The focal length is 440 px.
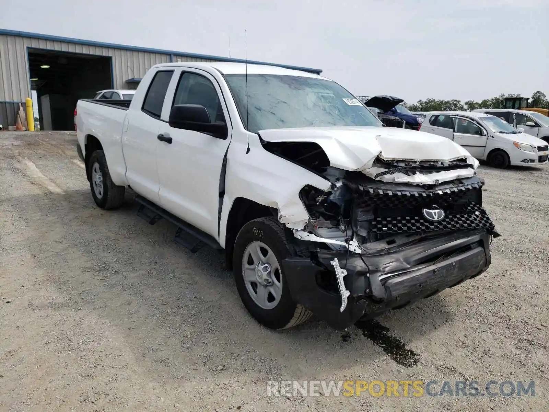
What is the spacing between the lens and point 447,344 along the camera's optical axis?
3189 mm

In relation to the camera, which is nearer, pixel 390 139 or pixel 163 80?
pixel 390 139

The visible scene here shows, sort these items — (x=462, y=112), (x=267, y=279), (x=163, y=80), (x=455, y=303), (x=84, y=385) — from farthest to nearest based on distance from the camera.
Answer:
(x=462, y=112) > (x=163, y=80) > (x=455, y=303) > (x=267, y=279) > (x=84, y=385)

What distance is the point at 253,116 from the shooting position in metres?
3.57

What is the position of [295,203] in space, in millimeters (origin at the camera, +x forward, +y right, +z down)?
(2832, 140, -15)

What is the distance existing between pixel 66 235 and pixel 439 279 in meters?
4.30

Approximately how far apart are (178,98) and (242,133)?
1.31 metres

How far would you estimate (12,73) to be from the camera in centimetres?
1861

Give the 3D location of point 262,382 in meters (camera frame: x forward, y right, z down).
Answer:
(2.75, -0.08, 1.12)

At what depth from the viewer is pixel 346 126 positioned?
390 cm

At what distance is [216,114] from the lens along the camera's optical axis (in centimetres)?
383

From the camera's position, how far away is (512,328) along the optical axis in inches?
135

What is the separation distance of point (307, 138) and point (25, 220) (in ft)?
14.8

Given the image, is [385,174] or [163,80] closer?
[385,174]

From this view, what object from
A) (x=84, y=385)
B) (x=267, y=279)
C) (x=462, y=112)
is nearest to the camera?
(x=84, y=385)

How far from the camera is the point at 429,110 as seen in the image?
43.9 metres

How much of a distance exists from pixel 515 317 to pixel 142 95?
4376 mm

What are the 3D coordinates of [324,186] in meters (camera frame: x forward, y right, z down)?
(2.78, 0.32, -0.12)

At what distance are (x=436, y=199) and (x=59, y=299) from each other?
10.4 ft

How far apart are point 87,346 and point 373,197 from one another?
2.23 metres

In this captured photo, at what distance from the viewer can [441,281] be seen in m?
2.98

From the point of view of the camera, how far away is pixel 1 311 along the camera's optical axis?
11.5 feet

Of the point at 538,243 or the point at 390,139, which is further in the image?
the point at 538,243
